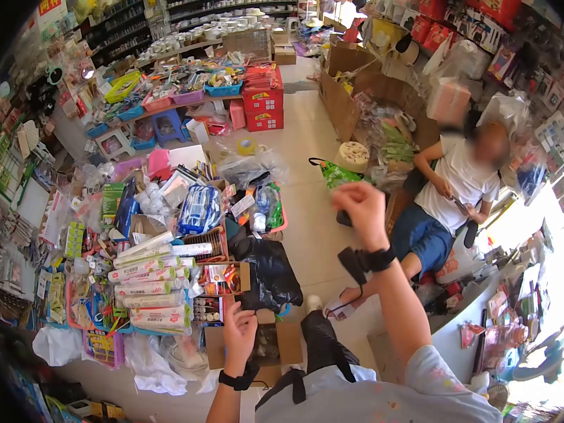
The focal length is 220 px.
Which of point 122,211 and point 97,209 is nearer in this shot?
point 122,211

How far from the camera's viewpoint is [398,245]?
3.380ft

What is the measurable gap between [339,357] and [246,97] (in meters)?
2.012

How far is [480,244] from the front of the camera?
3.747 feet

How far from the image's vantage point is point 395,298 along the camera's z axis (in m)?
0.300

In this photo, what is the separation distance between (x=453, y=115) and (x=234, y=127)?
1948 millimetres

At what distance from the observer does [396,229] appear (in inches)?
43.07

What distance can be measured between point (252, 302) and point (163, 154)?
108.6cm

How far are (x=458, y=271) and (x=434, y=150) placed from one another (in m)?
0.873

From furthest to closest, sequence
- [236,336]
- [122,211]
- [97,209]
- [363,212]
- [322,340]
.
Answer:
[97,209] > [122,211] > [322,340] > [236,336] > [363,212]

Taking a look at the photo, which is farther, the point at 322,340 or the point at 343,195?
the point at 322,340

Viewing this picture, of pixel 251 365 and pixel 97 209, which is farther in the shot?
pixel 97 209

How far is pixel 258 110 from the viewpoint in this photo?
6.265 ft

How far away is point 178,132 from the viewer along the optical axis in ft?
6.824

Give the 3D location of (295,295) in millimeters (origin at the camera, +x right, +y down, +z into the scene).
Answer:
(74, 466, 1147)

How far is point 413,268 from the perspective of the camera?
85.9cm

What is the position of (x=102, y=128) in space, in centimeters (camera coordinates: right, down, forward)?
(-199.5, -91.7, 164.3)

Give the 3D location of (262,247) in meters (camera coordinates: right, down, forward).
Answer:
(-0.104, 0.195, 1.156)

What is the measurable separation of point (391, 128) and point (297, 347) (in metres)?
1.787

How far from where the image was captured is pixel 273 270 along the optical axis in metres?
1.150

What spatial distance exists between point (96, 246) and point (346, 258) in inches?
54.66

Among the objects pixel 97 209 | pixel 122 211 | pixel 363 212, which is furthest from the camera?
pixel 97 209

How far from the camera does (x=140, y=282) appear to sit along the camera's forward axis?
711mm
